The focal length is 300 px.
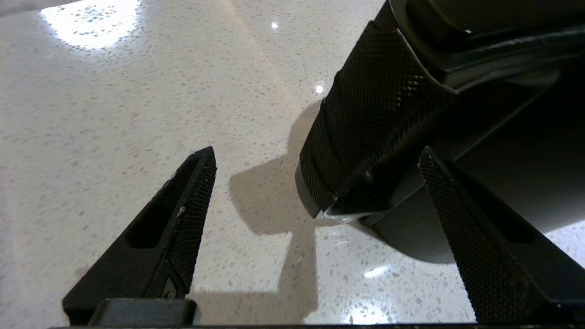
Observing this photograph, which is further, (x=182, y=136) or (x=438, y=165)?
(x=182, y=136)

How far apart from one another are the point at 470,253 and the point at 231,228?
0.167m

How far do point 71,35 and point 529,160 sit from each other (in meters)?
0.377

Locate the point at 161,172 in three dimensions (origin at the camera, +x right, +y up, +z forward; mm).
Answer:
(-106, -3, 236)

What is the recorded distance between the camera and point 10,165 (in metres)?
0.226

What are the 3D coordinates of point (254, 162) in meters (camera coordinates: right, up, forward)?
(-0.032, 0.005, 0.247)

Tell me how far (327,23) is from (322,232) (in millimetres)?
233

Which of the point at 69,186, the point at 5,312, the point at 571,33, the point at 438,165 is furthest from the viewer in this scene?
the point at 69,186

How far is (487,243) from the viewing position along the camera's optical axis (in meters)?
0.081

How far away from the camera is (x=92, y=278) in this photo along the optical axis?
0.068 meters

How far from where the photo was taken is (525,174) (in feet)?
0.407

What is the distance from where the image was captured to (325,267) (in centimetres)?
21.6

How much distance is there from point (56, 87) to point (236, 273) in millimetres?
230

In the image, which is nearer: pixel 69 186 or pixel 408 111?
pixel 408 111

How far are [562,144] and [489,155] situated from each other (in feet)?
0.076

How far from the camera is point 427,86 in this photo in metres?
0.093

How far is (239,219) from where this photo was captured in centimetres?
22.5

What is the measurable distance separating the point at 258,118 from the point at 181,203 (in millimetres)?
185

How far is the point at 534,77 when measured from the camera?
91mm

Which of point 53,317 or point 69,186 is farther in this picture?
point 69,186

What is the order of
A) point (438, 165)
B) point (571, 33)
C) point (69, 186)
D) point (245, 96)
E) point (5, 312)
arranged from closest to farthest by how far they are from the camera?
point (571, 33) < point (438, 165) < point (5, 312) < point (69, 186) < point (245, 96)

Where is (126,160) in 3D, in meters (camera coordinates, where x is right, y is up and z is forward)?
(-0.135, 0.007, 0.238)

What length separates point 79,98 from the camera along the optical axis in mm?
257
